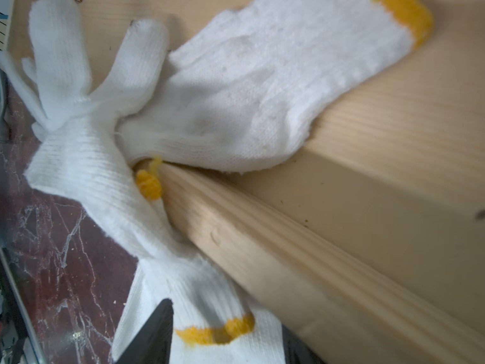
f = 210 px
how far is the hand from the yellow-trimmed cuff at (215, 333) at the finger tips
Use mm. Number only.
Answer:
11
